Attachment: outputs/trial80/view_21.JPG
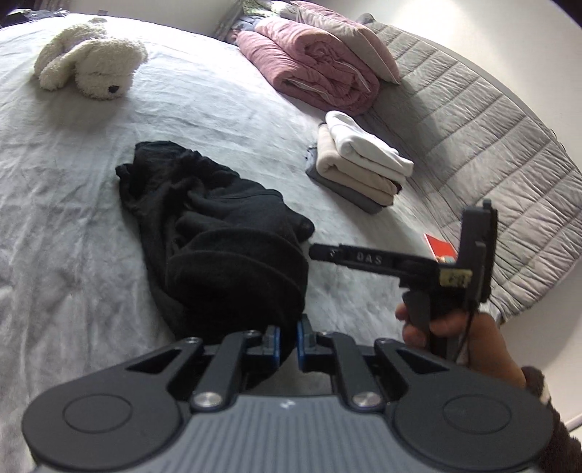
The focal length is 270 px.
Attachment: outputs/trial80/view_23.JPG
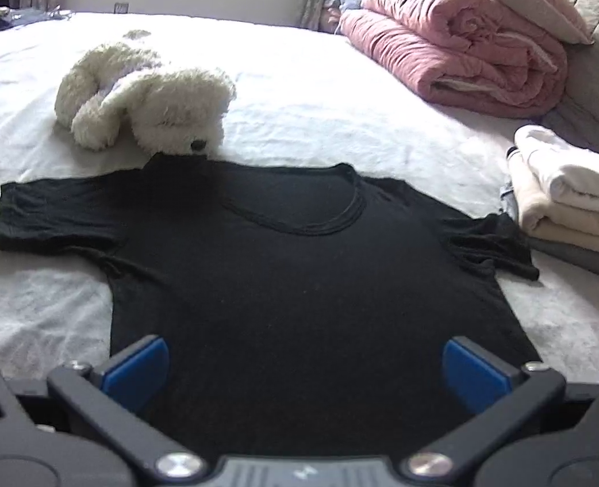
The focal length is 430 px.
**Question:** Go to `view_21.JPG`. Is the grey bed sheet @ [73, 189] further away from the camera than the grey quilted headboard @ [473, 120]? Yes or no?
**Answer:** No.

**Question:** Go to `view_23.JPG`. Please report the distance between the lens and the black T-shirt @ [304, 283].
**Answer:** 36.9 cm.

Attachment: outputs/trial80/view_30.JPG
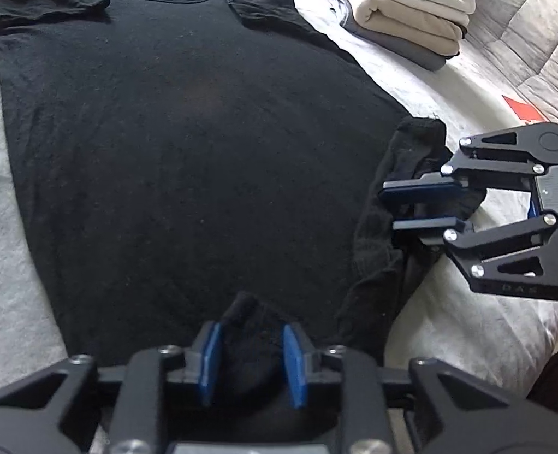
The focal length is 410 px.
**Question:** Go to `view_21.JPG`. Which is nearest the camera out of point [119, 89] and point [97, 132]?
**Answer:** Point [97, 132].

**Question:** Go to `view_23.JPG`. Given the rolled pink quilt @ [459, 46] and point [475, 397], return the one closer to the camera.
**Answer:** Point [475, 397].

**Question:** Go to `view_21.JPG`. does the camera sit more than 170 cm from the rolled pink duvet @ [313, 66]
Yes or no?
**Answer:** No.

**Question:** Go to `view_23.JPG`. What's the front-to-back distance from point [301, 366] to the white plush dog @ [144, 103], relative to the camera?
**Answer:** 15.9 cm.

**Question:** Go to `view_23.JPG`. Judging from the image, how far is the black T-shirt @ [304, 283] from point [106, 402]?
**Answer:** 29.5 cm.

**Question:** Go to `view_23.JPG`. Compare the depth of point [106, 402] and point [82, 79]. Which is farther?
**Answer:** Point [82, 79].

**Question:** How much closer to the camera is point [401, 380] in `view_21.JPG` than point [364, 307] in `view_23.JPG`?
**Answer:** 29.2 cm.

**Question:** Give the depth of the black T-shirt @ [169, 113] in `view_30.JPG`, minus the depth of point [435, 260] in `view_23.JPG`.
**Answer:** -20.2 cm.

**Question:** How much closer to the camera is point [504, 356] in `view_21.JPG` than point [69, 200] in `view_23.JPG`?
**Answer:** 21.3 cm.

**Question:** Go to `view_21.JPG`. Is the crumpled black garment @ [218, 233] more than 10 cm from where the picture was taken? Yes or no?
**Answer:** Yes.

